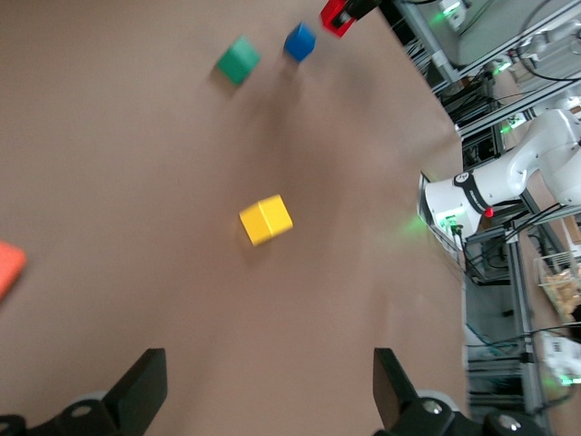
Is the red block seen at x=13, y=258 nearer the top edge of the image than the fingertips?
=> Yes.
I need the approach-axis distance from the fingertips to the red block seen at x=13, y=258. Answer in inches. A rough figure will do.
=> 5 inches.
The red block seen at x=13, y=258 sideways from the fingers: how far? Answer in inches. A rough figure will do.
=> 9 inches left.
